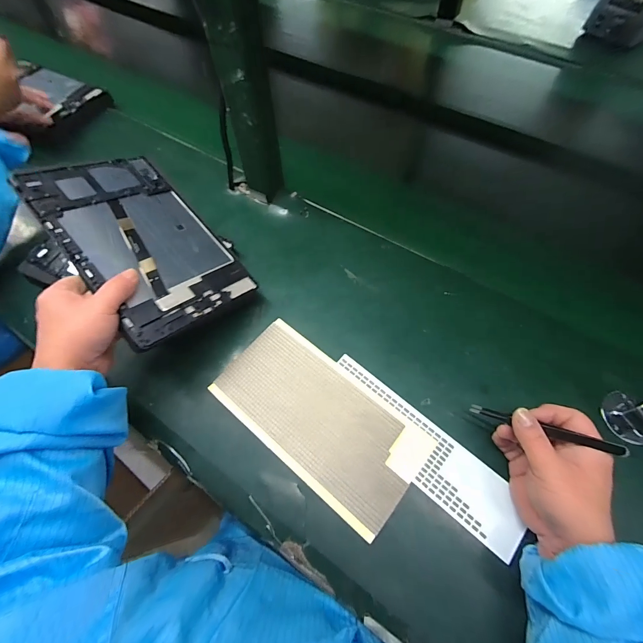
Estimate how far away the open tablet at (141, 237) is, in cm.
37.5
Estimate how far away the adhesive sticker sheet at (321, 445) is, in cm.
36.4
